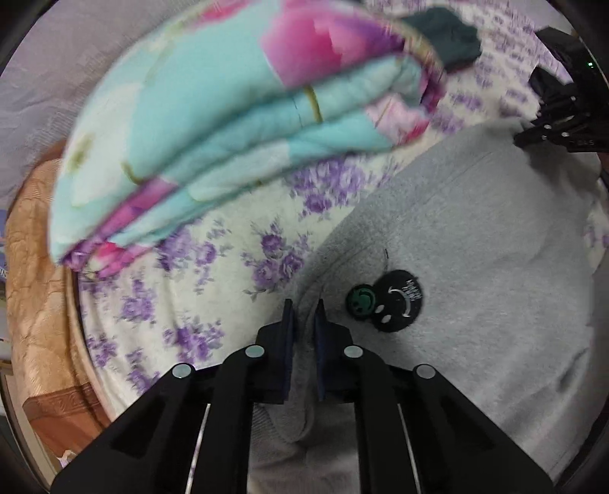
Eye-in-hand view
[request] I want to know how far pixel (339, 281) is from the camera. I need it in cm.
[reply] 13.7 cm.
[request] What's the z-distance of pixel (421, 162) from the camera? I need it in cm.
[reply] 15.3 cm.
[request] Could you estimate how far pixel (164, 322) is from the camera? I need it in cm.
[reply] 16.0 cm.
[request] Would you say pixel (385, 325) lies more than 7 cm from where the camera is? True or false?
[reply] True.
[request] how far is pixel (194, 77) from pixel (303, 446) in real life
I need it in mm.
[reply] 244 mm.
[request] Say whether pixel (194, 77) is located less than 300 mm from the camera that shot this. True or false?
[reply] True.
